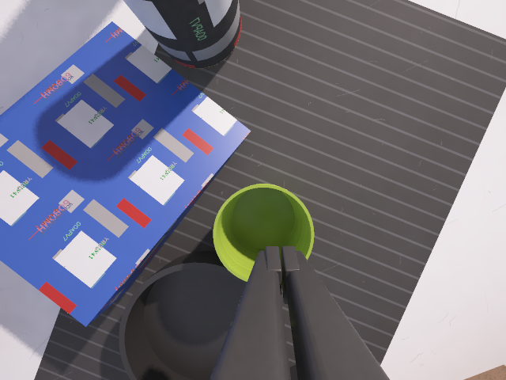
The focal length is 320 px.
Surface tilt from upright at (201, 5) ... 0°
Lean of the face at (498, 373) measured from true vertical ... 0°
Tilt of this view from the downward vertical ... 4°
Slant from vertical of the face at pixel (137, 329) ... 3°
